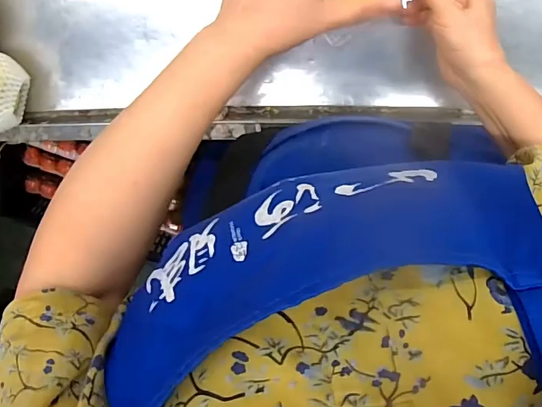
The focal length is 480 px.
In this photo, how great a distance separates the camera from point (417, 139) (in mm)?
335

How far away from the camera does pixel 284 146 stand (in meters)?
0.353

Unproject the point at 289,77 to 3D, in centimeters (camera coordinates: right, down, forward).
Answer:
(3.4, -25.8, 96.4)

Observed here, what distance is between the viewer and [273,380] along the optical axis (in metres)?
0.185

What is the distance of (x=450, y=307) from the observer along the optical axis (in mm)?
179

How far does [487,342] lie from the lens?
167 mm

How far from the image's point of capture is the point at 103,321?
0.263m

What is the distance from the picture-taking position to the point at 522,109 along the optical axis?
31.6 cm

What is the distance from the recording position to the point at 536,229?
7.39 inches

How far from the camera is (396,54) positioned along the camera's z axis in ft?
1.390
